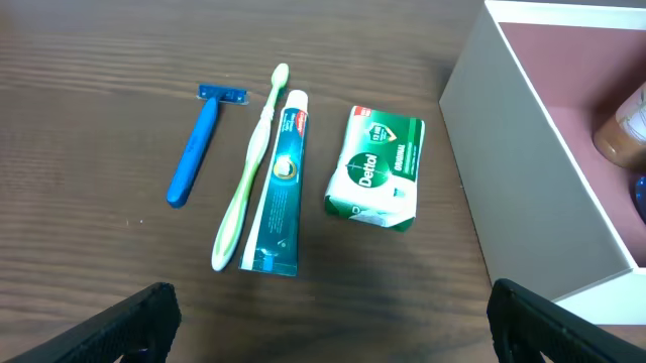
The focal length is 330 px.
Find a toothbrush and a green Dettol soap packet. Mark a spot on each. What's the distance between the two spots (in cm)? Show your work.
Toothbrush: at (227, 237), depth ≈ 20.2 cm
Green Dettol soap packet: at (370, 195), depth ≈ 20.2 cm
Gap across the image ≈ 9.2 cm
Depth gap = 20.2 − 20.2 = 0.0 cm
Straight-line distance = √(gap across the image² + depth gap²) = √(9.2² + 0.0²) = 9.2 cm
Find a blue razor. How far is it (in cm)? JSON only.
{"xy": [216, 94], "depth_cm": 27.4}
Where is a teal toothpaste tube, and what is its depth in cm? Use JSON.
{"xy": [270, 256], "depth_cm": 19.7}
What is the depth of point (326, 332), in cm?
18.3
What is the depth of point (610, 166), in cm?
26.3
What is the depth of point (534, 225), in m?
0.166
